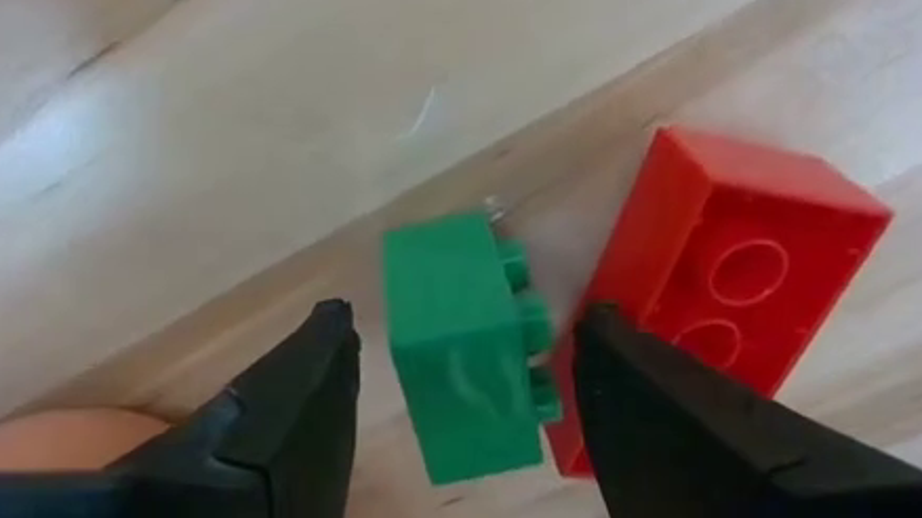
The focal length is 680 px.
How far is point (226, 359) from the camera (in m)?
0.136
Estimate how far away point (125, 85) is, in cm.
10.6
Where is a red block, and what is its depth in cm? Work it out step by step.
Location: (748, 228)
Opposite edges: (631, 196), (836, 298)
Apparent size = √((836 - 631)² + (298 - 196)²) = 229 px
Actual size ≈ 3.6 cm
Depth = focal length · actual size / apparent size = 680 · 3.6 / 229 = 10.7 cm
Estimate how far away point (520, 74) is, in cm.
11.0
